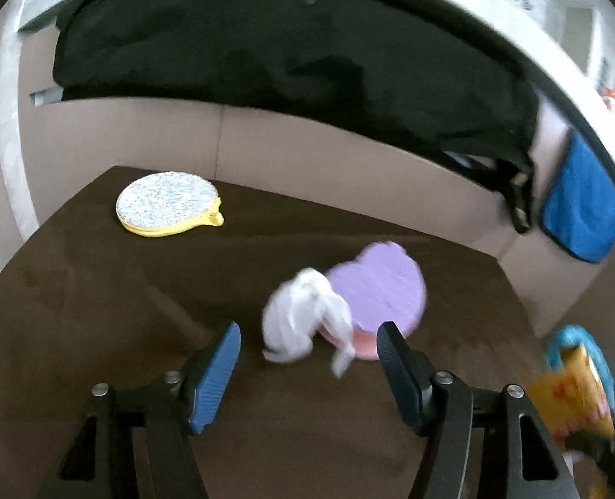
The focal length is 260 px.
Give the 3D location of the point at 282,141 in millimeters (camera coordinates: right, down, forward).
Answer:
(-28, -122, 277)

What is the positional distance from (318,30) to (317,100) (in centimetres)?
7.8

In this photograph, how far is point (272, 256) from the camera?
216 mm

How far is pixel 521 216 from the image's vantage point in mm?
268

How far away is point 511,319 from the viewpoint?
230 millimetres

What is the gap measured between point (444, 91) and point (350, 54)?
0.354 ft

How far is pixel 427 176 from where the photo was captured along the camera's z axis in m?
0.287

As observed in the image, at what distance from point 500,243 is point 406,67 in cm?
29.3

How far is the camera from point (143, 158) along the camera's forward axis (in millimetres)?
288

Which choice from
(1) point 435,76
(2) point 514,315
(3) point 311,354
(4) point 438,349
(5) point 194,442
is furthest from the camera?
(2) point 514,315

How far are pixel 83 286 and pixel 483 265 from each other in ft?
1.454

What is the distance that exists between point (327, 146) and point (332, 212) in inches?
3.04

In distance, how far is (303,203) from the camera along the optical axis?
0.307 metres

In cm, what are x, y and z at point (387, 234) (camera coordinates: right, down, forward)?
(9.4, -1.8, 29.8)

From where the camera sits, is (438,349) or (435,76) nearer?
(438,349)

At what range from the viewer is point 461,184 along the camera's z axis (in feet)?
0.941

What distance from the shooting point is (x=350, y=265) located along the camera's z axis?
0.181 meters

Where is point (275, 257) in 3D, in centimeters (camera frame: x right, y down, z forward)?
(-2.6, 0.7, 21.7)

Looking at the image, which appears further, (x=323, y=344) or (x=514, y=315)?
(x=514, y=315)

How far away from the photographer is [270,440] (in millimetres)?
105

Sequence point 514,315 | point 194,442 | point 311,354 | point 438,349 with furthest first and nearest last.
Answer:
point 514,315 → point 438,349 → point 311,354 → point 194,442

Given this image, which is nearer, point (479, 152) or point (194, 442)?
point (194, 442)

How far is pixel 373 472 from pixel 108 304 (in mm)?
190
